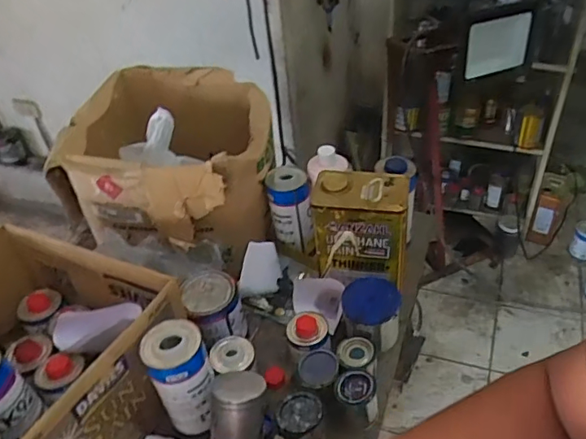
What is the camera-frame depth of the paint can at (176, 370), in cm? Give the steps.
Edges: (162, 321), (202, 434)
True size parallel to the image plane ≈ 18.1 cm
Size in the image = √((202 − 162)² + (434 − 321)²) = 120 px
Focal length ≈ 520 px
Distance from the camera = focal length × true size / size in the image = 520 × 18.1 / 120 = 78.4 cm
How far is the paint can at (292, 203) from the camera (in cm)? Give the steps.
Edges: (287, 165), (292, 249)
True size parallel to the image plane ≈ 17.3 cm
Size in the image = √((292 − 287)² + (249 − 165)²) = 84 px
Distance from the camera = focal length × true size / size in the image = 520 × 17.3 / 84 = 107.1 cm
